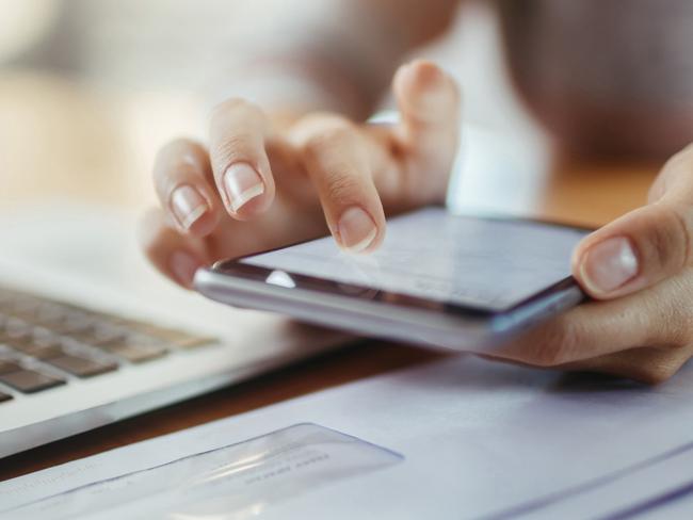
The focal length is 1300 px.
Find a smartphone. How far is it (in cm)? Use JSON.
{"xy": [416, 280], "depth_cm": 31.9}
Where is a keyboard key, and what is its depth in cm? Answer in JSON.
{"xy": [81, 366], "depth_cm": 36.0}
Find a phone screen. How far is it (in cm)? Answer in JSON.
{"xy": [445, 259], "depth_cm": 34.9}
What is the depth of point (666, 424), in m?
0.322
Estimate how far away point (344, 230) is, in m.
0.346
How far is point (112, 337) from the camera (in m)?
0.387
